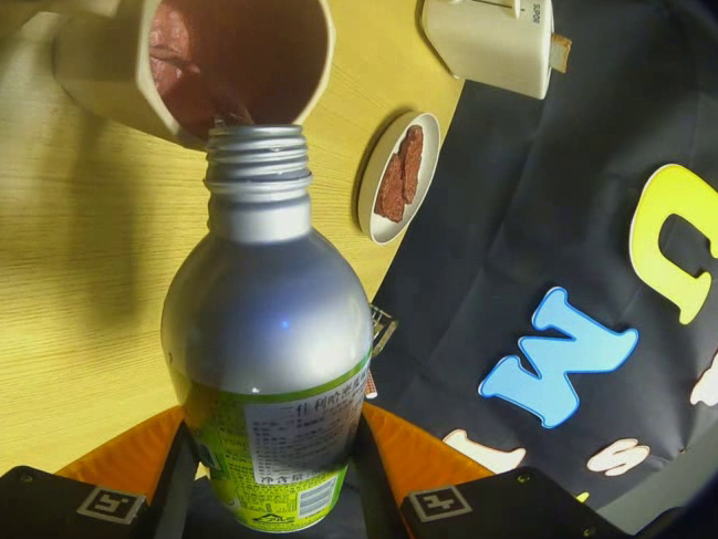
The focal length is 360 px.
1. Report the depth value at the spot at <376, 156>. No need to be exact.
Approximately 39 cm
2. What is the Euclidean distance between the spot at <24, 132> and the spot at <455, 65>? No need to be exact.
Approximately 54 cm
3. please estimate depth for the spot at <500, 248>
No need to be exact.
Approximately 74 cm
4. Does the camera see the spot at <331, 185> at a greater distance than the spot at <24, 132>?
Yep
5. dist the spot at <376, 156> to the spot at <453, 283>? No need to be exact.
Approximately 48 cm
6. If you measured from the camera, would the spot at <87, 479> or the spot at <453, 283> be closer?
The spot at <87, 479>
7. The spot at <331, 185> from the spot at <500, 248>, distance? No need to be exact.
Approximately 50 cm
